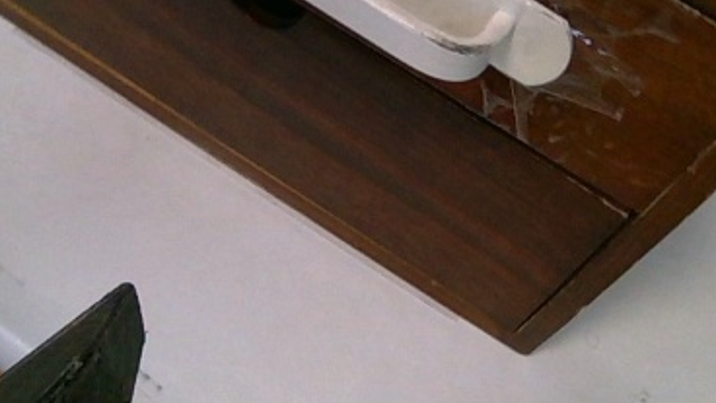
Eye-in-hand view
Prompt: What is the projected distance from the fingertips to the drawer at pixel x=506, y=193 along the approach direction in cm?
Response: about 17.4 centimeters

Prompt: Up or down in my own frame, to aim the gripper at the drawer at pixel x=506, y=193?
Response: down

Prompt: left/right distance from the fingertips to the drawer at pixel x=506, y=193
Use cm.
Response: 3.9 centimeters to the right

